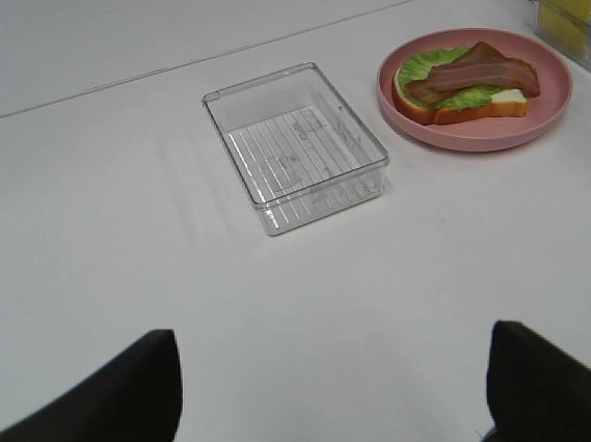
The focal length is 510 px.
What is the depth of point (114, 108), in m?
0.635
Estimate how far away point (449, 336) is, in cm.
39.6
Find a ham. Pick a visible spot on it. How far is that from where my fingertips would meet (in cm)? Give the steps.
Where the fingertips would meet: at (330, 360), depth ≈ 12.1 cm
Ham: at (483, 64), depth ≈ 56.8 cm
Forward = object depth − fingertip depth = 56.8 − 12.1 = 44.7 cm
Right of the fingertips ≈ 16.8 cm
Down from the fingertips ≈ -21.0 cm
Distance = √(forward² + right² + down²) = √(44.7² + 16.8² + (-21.0)²) = 52.2 cm
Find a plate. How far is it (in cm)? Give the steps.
Pixel: (490, 134)
Edges: (377, 89), (571, 89)
Apparent size = 571 − 377 = 194 px
Real size ≈ 20.5 cm
Distance = focal length × real size ÷ apparent size = 510 × 20.5 ÷ 194 = 53.9 cm
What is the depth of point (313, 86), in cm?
58.3
